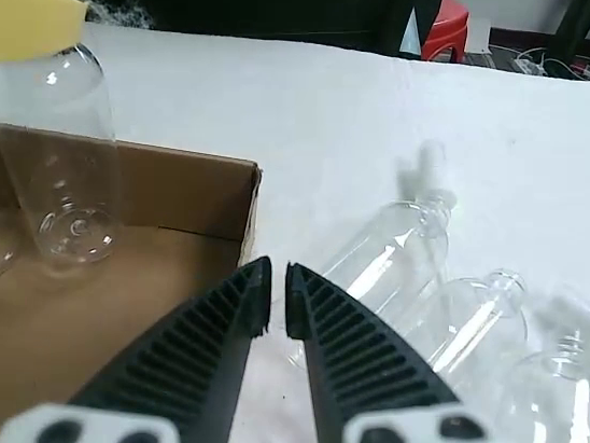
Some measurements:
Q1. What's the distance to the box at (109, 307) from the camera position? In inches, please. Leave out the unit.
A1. 9.3

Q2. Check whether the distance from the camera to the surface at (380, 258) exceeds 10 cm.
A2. yes

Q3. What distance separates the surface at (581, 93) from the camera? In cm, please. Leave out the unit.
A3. 43.0

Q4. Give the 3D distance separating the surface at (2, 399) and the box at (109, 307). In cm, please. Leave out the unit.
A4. 5.6

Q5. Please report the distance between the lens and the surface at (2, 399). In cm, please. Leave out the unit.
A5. 20.2

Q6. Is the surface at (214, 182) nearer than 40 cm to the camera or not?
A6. yes

